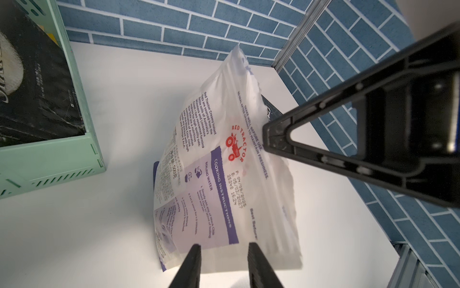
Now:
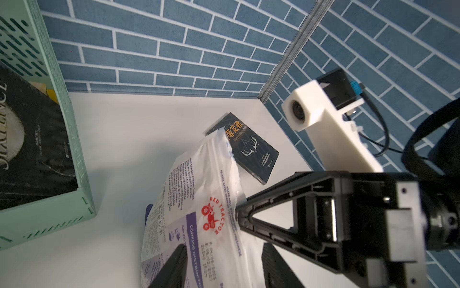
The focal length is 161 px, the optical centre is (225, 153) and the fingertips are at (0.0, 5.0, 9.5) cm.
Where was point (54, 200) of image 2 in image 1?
[61, 142]
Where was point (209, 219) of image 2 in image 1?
[234, 148]
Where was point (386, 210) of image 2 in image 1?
out of view
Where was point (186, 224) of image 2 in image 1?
[210, 159]
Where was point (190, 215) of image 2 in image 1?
[215, 150]
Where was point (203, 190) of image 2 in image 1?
[224, 122]
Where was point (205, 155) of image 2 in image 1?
[222, 84]
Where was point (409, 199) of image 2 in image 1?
out of view
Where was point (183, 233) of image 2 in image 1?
[207, 168]
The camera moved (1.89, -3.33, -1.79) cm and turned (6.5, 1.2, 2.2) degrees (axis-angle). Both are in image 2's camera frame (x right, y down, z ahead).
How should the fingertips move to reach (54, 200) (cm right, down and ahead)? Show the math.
Match in image 1: (61, 142)
Lens distortion: small, but non-square pixels can throw off triangulation
Estimated depth ~ 17.6 cm
Right of the camera ~ -18.7 cm
Down from the camera ~ 4.7 cm
From the fingertips = (right, down, depth) - fingertips = (-18.7, 4.7, 17.6) - (0.0, 5.0, 9.5) = (-18.7, -0.3, 8.1) cm
Would the fingertips close on that exact spot? no
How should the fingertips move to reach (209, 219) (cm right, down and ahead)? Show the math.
Match in image 1: (234, 148)
Lens distortion: small, but non-square pixels can throw off triangulation
Estimated depth ~ 12.8 cm
Right of the camera ~ -1.2 cm
Down from the camera ~ 4.8 cm
From the fingertips = (right, down, depth) - fingertips = (-1.2, 4.8, 12.8) - (0.0, 5.0, 9.5) = (-1.2, -0.2, 3.3) cm
Would the fingertips close on that exact spot? no
